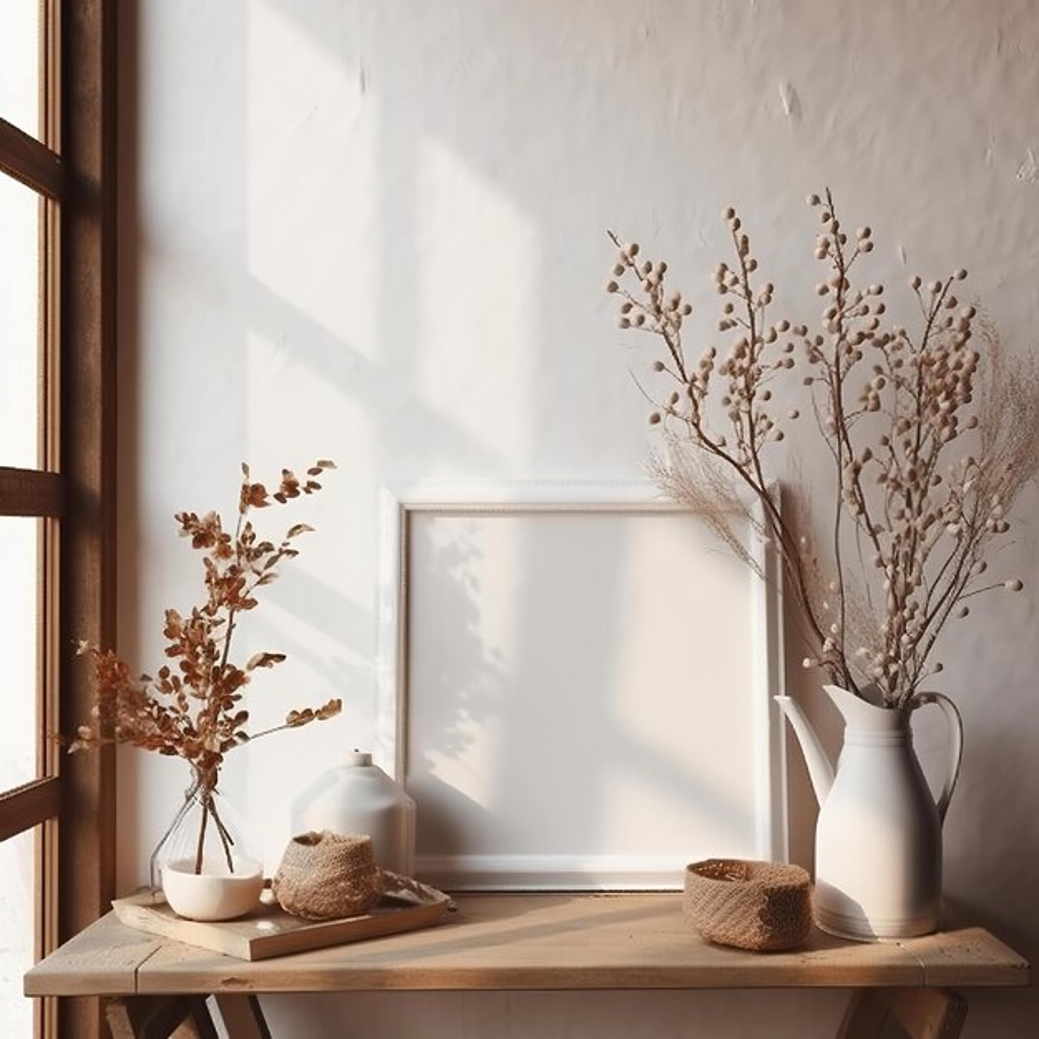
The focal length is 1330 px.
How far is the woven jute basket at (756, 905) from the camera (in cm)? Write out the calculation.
Edges: (683, 905), (811, 905)
Physical size ≈ 17.9 cm
Size in pixels = 811 - 683 = 128 px
Distance = focal length × physical size / size in pixels = 1330 × 17.9 / 128 = 186.0 cm
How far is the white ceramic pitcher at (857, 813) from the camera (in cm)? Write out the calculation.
Edges: (852, 693), (853, 940)
Physical size ≈ 36.7 cm
Size in pixels = √((853 - 852)² + (940 - 693)²) = 247 px
Distance = focal length × physical size / size in pixels = 1330 × 36.7 / 247 = 197.6 cm
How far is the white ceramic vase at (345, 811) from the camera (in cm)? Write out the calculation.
Edges: (290, 813), (416, 813)
Physical size ≈ 19.8 cm
Size in pixels = 416 - 290 = 126 px
Distance = focal length × physical size / size in pixels = 1330 × 19.8 / 126 = 209.0 cm
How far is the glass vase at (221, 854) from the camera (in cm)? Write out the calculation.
Edges: (212, 791), (212, 922)
Physical size ≈ 19.3 cm
Size in pixels = 922 - 791 = 131 px
Distance = focal length × physical size / size in pixels = 1330 × 19.3 / 131 = 195.9 cm
